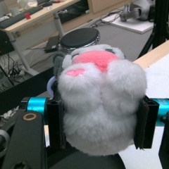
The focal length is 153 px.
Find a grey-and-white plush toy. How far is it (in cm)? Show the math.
Position in the image: (101, 102)
Opposite edges: (62, 100), (140, 100)
Size in pixels = 140 - 62 = 78 px
Actual size ≈ 3.8 cm
Distance from the camera = focal length × actual size / size in pixels = 153 × 3.8 / 78 = 7.5 cm
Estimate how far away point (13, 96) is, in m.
0.17
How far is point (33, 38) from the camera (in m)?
1.72
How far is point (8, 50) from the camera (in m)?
2.47
